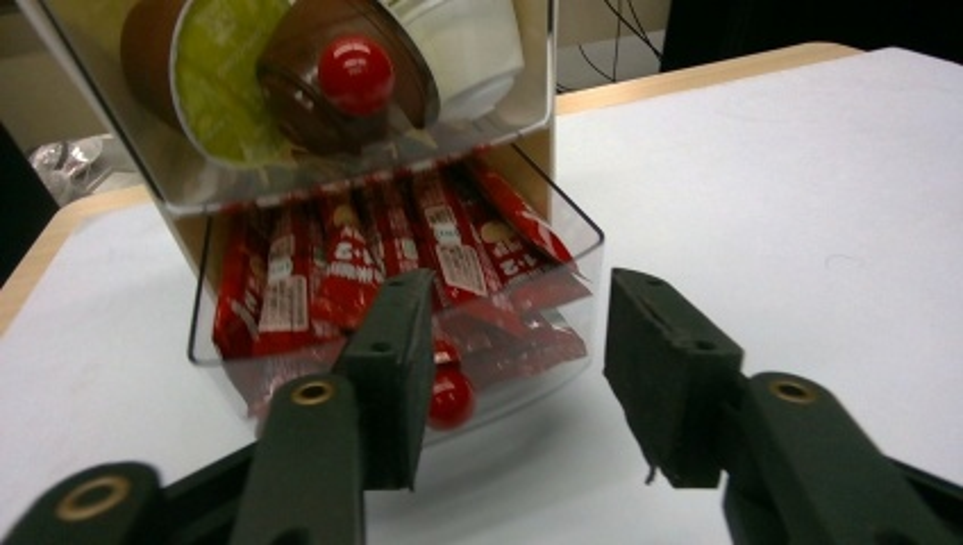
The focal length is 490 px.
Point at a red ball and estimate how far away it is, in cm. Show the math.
Pixel: (355, 71)
Edge pixels: (356, 37), (356, 114)
Span in pixels = 114 − 37 = 77 px
Physical span ≈ 1.7 cm
Distance = focal length × physical span ÷ span in pixels = 490 × 1.7 ÷ 77 = 10.8 cm
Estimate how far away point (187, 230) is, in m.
0.151
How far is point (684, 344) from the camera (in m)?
0.075
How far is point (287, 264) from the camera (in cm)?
17.0
